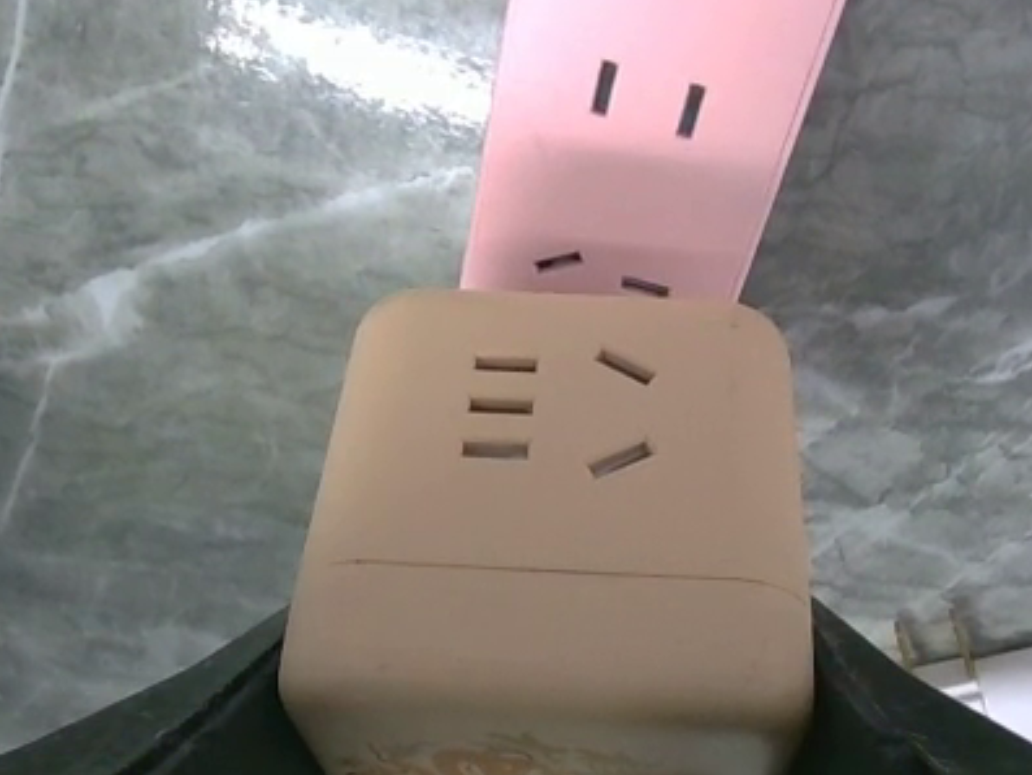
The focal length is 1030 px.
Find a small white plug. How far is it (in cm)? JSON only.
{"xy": [1030, 706], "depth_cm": 22.9}
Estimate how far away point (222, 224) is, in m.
0.193
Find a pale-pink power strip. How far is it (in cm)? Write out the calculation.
Position in the image: (653, 94)
Edges: (503, 43), (810, 96)
Apparent size = √((810 - 503)² + (96 - 43)²) = 312 px
Actual size ≈ 4.3 cm
Depth = focal length · actual size / apparent size = 1030 · 4.3 / 312 = 14.2 cm
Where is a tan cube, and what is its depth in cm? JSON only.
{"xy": [549, 563], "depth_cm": 10.8}
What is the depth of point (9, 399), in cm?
22.5
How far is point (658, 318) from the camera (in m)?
0.133
